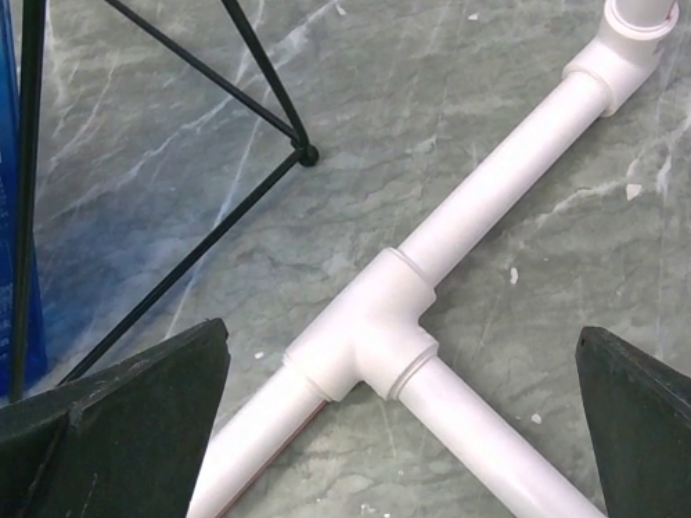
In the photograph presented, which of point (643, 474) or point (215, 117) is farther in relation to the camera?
point (215, 117)

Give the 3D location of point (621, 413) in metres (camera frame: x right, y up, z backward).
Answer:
(0.054, -0.030, -0.111)

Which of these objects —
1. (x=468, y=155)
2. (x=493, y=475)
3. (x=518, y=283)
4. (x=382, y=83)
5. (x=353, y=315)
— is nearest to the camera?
(x=493, y=475)

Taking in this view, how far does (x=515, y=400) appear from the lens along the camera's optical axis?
0.878ft

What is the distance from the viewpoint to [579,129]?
0.919 ft

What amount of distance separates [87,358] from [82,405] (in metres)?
0.230

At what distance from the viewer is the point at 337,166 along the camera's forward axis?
32.3cm

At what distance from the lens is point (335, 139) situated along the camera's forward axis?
0.328m

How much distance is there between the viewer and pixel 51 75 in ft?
1.242

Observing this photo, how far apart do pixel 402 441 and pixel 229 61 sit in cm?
23.3

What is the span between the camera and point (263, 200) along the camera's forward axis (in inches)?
12.81

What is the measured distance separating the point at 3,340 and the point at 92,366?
0.159 feet

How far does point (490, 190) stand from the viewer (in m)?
0.273

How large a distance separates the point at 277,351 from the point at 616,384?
0.205 meters

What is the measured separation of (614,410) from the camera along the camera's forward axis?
0.115 meters

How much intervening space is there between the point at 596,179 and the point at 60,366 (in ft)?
0.937

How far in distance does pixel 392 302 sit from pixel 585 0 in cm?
21.0

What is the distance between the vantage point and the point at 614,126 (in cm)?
29.8

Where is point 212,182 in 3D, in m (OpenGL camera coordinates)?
(-0.070, 0.041, -0.335)

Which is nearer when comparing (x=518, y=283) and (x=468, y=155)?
(x=518, y=283)

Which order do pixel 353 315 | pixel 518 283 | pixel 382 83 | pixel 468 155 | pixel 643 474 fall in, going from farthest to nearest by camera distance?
1. pixel 382 83
2. pixel 468 155
3. pixel 518 283
4. pixel 353 315
5. pixel 643 474

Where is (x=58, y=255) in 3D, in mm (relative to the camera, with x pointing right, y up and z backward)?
(-151, 2, -339)

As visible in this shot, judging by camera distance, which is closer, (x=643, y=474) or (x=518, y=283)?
(x=643, y=474)
